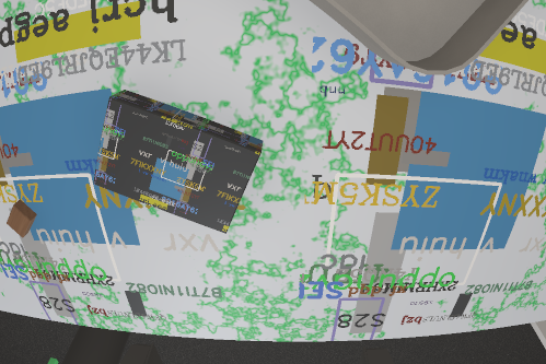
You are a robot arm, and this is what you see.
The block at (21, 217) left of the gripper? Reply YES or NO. YES
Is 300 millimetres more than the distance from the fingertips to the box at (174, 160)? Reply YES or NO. YES
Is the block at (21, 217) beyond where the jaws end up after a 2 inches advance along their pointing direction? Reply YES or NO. YES
